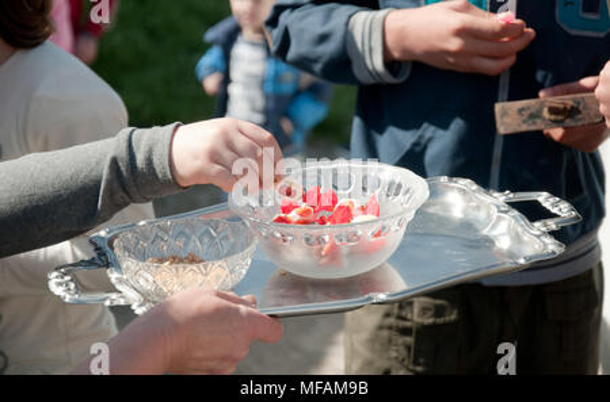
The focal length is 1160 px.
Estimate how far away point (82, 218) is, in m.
1.175
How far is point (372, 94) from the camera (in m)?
1.504
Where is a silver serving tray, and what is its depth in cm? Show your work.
Location: (410, 271)
Endpoints: (60, 295), (580, 218)
Size in pixels = sqrt((580 - 60)^2 + (295 - 218)^2) = 526 px
Actual size: about 53.7 cm
Distance from the camera = focal length * actual size / size in pixels = 1160 * 53.7 / 526 = 118.4 cm
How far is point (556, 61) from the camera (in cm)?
139.4
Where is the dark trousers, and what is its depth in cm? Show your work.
Location: (483, 328)
Endpoints: (347, 341), (599, 317)
Size in pixels = sqrt((599 - 347)^2 + (341 - 317)^2) = 253 px
Actual size: about 31.9 cm
Distance from the camera = focal length * actual size / size in pixels = 1160 * 31.9 / 253 = 146.3 cm
